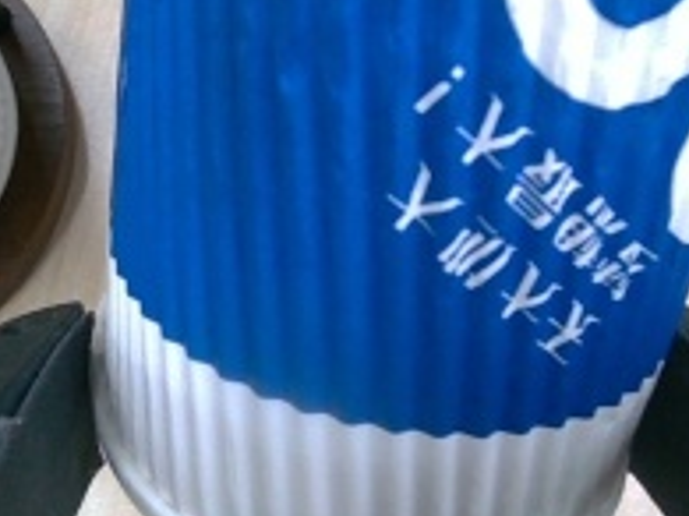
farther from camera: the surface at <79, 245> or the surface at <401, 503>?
The surface at <79, 245>.

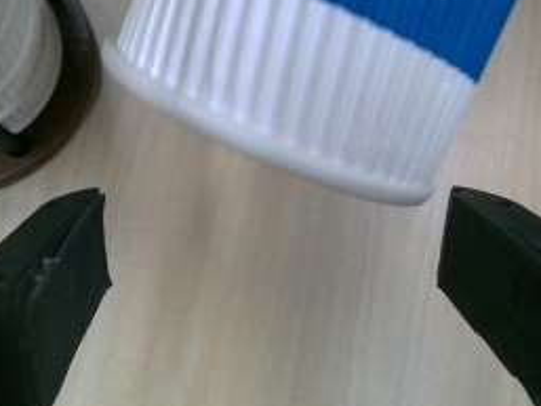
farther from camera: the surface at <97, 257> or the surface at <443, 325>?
The surface at <443, 325>.

